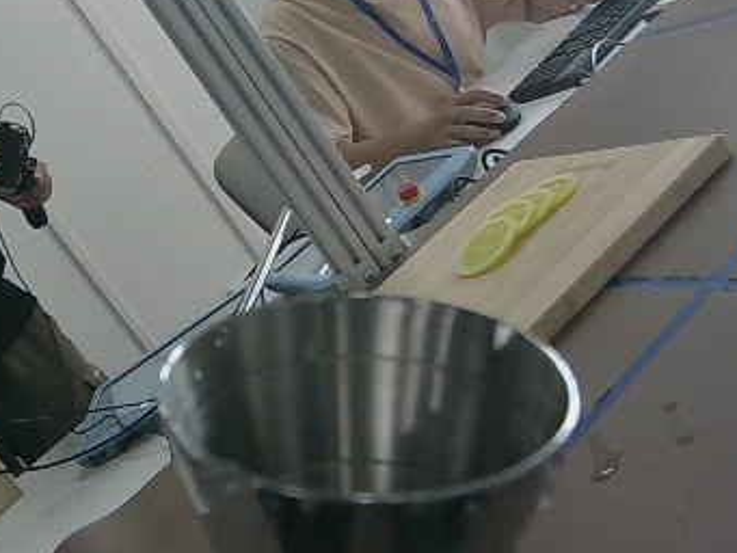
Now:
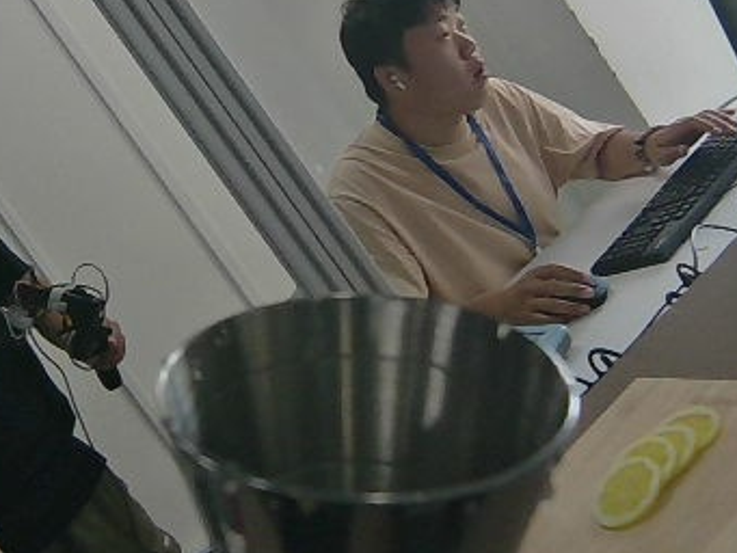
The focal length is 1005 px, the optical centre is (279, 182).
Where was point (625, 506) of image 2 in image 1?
[482, 257]
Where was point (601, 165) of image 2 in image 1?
[530, 6]
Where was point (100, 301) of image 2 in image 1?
[26, 137]
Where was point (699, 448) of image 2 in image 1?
[554, 204]
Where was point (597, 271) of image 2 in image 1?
[513, 98]
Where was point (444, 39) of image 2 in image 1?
out of view
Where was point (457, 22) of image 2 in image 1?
out of view
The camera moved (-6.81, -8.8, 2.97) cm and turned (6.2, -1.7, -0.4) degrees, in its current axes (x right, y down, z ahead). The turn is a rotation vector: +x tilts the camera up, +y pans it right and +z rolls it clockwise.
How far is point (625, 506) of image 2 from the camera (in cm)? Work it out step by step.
Match in image 1: (482, 257)
Lens distortion: small
Corrected for the turn = (482, 257) rotated by (-6.2, 1.7, 0.4) degrees = (515, 370)
Disparity in y = 370 - 506 = -136 px
Pixels from centre = 370 - 182 = 188 px
Depth = (focal length * move down - pixels from centre * move ahead) / disparity = (1005 * (-8.8) - 188 * 2.97) / (-136) = (-8844 - 558.36) / (-136) = -9402.36 / (-136) = 69.1 cm
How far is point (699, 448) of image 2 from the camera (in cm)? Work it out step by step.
Match in image 1: (554, 204)
Lens distortion: small
Corrected for the turn = (554, 204) rotated by (-6.2, 1.7, 0.4) degrees = (588, 316)
Disparity in y = 316 - 448 = -132 px
Pixels from centre = 316 - 182 = 134 px
Depth = (focal length * move down - pixels from centre * move ahead) / disparity = (1005 * (-8.8) - 134 * 2.97) / (-132) = (-8844 - 397.98) / (-132) = -9241.98 / (-132) = 70.0 cm
